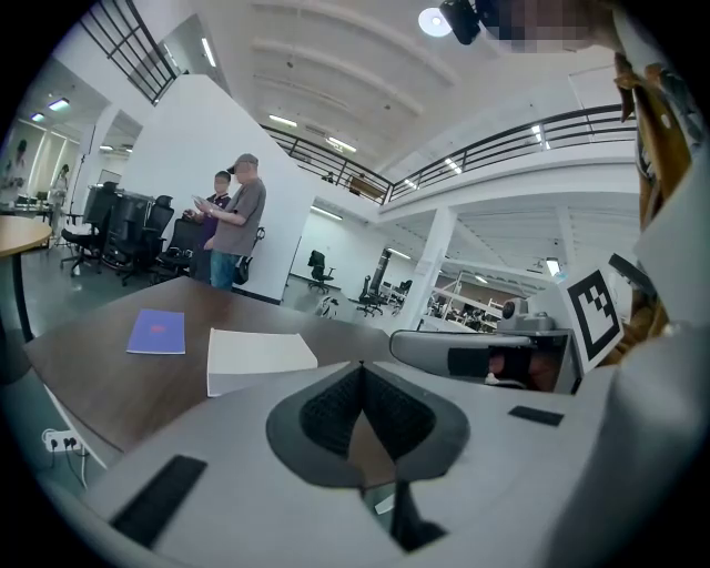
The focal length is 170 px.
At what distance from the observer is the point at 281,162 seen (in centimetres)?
223.6

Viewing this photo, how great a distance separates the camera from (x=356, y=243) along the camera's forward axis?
5739mm

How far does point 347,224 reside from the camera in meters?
5.525

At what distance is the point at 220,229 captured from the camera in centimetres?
126.3

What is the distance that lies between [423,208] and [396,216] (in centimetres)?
88.4

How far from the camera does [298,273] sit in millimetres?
5353

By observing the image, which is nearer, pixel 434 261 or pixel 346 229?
pixel 434 261

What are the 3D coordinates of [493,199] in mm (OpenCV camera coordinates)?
(1641, -987, 1570)

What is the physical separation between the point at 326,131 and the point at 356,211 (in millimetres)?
4269

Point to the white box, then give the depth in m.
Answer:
(255,356), 0.327 m

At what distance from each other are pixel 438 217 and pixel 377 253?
3690 millimetres

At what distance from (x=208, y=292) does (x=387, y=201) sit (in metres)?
5.114

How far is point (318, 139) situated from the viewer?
573.8 cm

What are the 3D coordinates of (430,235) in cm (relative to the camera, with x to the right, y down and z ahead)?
(116.7, -71.3, 247.1)

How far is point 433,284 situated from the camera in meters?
2.397

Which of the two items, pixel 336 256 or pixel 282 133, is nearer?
pixel 282 133

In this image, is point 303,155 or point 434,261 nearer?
point 434,261

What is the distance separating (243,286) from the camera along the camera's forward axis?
235.9cm
